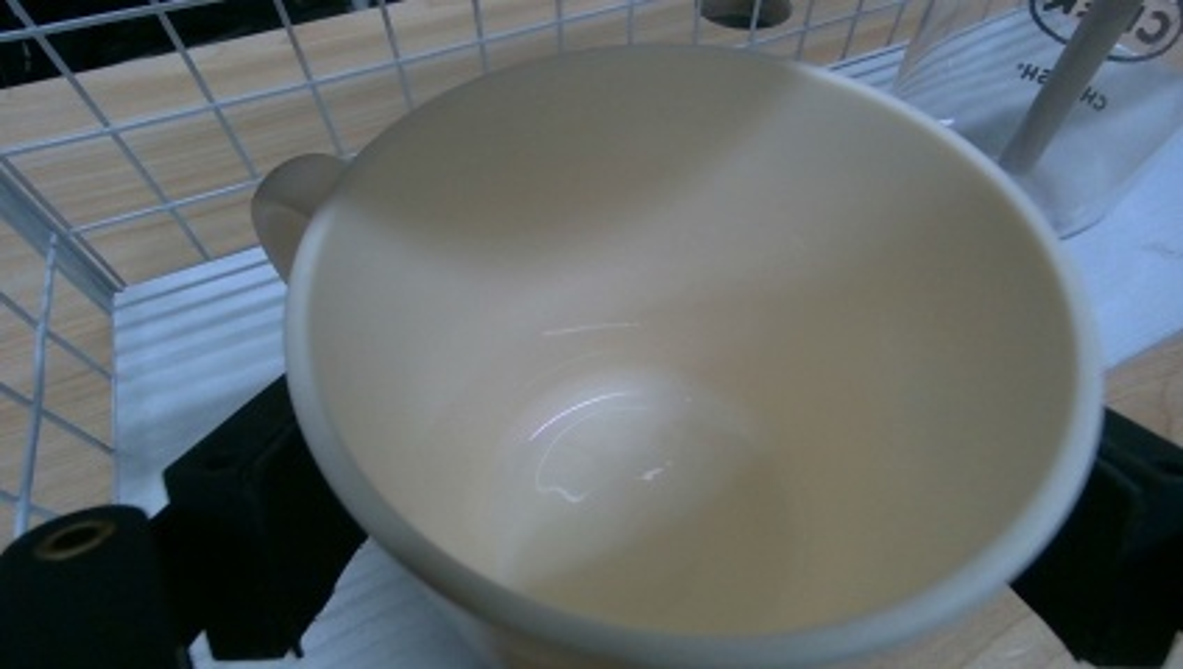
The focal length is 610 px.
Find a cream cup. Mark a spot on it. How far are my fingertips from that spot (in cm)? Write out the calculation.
Where the fingertips would meet: at (643, 375), depth ≈ 11.4 cm
Cream cup: at (698, 363), depth ≈ 12.3 cm
Forward = object depth - fingertip depth = 12.3 - 11.4 = 0.9 cm
Right of the fingertips ≈ 1.2 cm
Down from the fingertips ≈ -0.2 cm
Total distance = √(forward² + right² + down²) = √(0.9² + 1.2² + (-0.2)²) = 1.5 cm
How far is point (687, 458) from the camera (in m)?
0.119
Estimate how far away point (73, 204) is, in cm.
22.6
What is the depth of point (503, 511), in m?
0.111
